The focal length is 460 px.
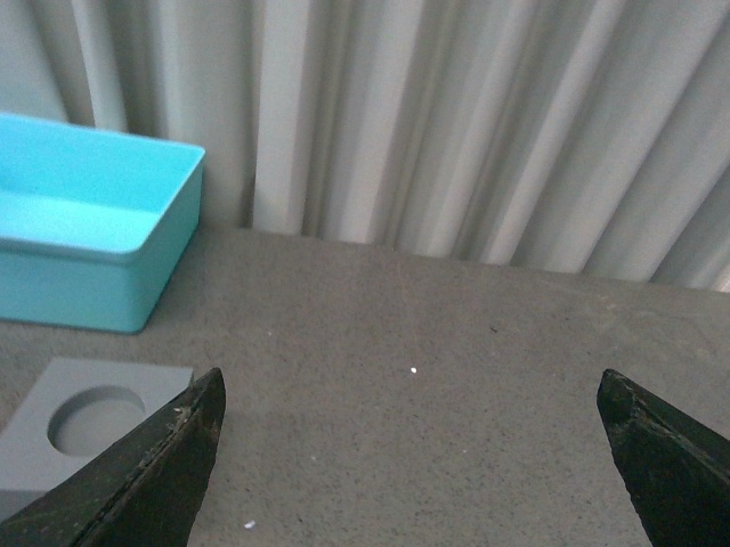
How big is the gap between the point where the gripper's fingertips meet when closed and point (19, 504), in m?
0.246

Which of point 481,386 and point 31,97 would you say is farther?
point 31,97

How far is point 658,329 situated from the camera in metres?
0.607

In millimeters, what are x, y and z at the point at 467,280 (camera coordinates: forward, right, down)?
(615, 137, 3)

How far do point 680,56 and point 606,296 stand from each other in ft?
1.028

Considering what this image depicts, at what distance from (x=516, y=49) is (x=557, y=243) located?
289 millimetres

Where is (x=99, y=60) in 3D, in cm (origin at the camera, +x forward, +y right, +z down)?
(49.4, -29.3, -24.0)

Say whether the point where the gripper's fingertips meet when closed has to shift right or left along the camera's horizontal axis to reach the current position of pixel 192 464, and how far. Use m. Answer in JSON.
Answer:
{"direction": "left", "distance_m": 0.040}

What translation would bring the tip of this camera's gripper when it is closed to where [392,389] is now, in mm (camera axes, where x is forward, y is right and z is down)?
(332, 18, 83)

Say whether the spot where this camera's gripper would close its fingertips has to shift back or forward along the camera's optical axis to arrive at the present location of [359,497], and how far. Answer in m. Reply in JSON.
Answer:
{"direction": "forward", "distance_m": 0.239}

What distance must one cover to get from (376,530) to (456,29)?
52.6cm

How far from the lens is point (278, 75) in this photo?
51.1 centimetres

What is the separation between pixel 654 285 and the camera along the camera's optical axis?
2.329 feet

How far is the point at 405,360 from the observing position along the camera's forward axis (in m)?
0.466

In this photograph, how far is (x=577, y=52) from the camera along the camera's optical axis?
0.505m

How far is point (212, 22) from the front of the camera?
19.31 inches

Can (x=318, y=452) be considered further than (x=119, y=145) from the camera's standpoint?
No

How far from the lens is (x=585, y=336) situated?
562 millimetres

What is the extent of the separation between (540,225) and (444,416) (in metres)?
0.371

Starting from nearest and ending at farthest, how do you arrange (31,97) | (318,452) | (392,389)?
(318,452), (392,389), (31,97)

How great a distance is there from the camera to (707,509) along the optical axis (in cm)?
7.1

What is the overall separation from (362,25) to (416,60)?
7.4 centimetres

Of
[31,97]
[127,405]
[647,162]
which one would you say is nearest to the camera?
[127,405]

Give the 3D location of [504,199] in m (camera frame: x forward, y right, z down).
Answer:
(0.633, 0.194, -0.111)

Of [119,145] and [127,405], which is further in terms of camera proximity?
[119,145]

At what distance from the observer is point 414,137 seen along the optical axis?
59.8cm

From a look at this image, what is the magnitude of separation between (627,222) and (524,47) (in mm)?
309
